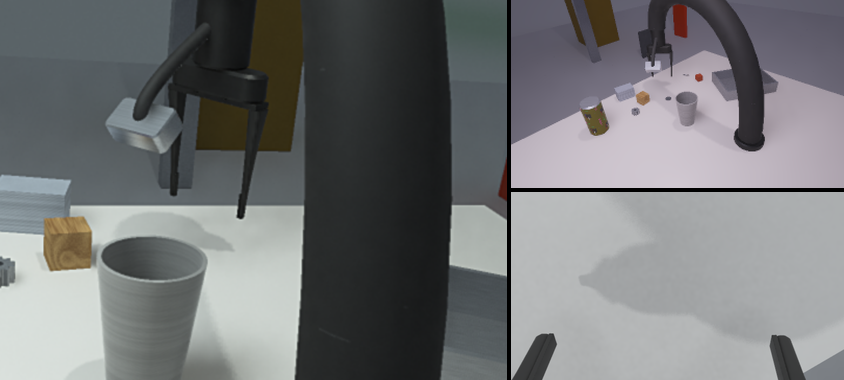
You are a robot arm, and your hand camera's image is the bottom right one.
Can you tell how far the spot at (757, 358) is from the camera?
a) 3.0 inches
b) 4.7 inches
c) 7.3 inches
c
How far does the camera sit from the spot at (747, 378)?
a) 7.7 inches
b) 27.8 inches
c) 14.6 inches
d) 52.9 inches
a
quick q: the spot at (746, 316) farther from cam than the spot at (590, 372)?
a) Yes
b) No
b
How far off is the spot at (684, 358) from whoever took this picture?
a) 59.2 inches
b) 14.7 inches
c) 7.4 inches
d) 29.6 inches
c
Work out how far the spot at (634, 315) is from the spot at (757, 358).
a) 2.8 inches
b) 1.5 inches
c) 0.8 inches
a
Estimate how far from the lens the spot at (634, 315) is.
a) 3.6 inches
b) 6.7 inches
b
